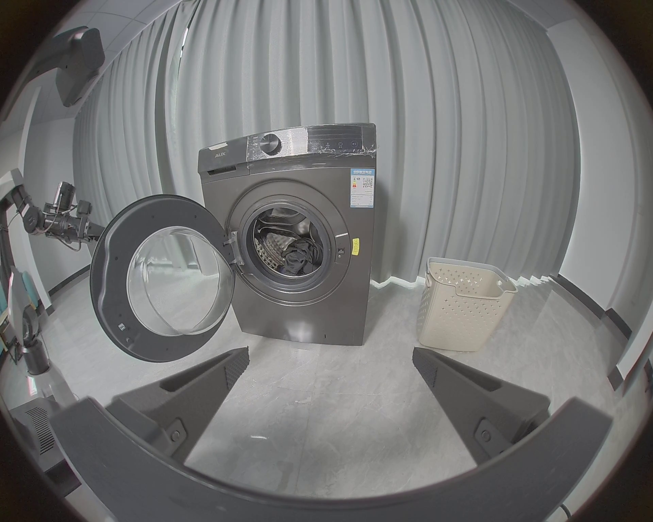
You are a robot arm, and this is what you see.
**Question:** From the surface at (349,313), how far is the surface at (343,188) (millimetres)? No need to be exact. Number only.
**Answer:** 446

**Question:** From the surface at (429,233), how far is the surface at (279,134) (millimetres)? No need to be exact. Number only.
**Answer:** 1061

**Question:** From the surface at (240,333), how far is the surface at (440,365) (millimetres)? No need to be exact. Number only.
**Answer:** 959

